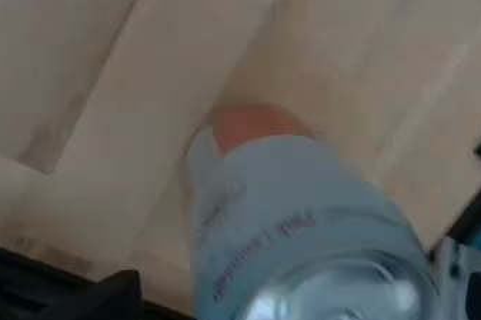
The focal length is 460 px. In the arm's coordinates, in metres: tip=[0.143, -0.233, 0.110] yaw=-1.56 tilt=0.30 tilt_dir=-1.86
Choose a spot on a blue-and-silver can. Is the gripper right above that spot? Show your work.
Blue-and-silver can: at (291, 296)
Spot straight below the gripper: (313, 291)
Gap right in the image ≈ -0.005 m
Gap up in the image ≈ -0.001 m
Image right, in the arm's axes = (cos(yaw), sin(yaw)) = (cos(-1.56), sin(-1.56)) = (0.011, -1.000)
Image up, in the arm's axes = (-sin(yaw), cos(yaw)) = (1.000, 0.011)
Move = gap right × image right + gap up × image up = -0.005 × (0.011, -1.000) + (-0.001) × (1.000, 0.011) = (-0.001, 0.005) m
Goal = tip + move = (0.143, -0.233) + (-0.001, 0.005) = (0.142, -0.228) m
Distance to move = √((-0.001)² + 0.005²) = 0.005 m
Lined up (within 0.02 m)? 0.005 < 0.02, so yes
